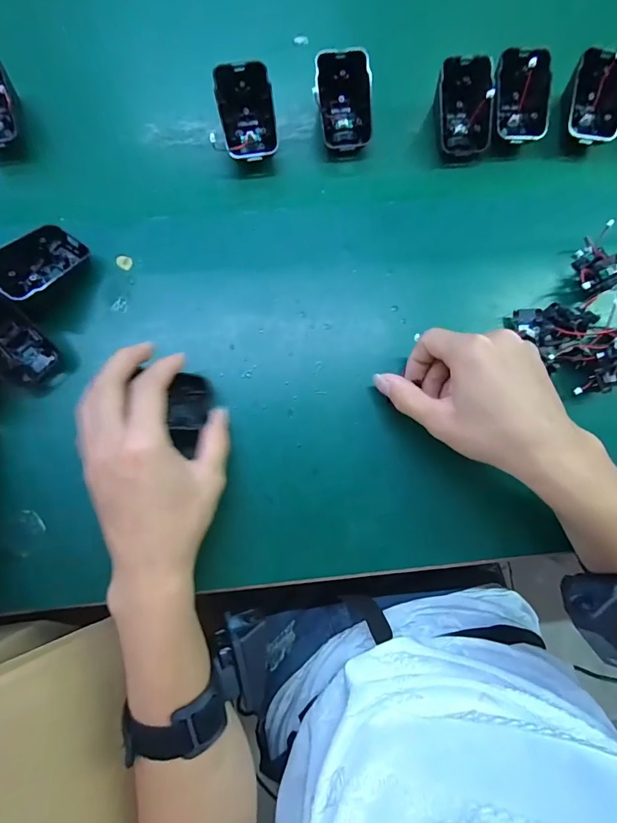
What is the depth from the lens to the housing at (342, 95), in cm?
33.7
